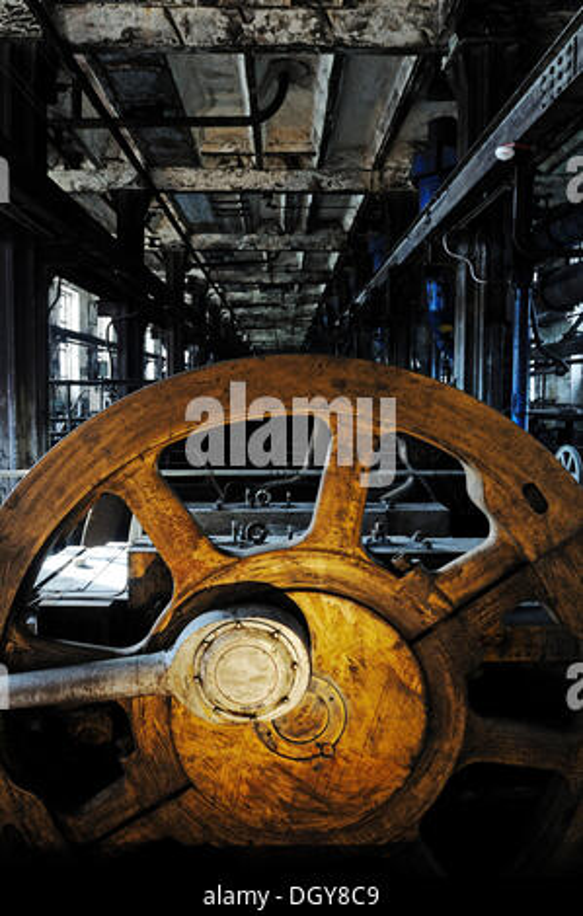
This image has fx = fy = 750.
true distance the surface at <71, 778> to the flywheel spoke at <168, 527> = 1.3 meters
the surface at <340, 542> distance from lens = 3.2 meters
the flywheel spoke at <168, 527> camera distance = 3.2 meters
the surface at <71, 778> camera range = 3.5 meters
depth reading for the surface at <353, 710> = 3.1 meters
range the surface at <340, 542> to the surface at <353, 710> = 0.7 meters
the surface at <340, 484> camera depth = 3.2 meters
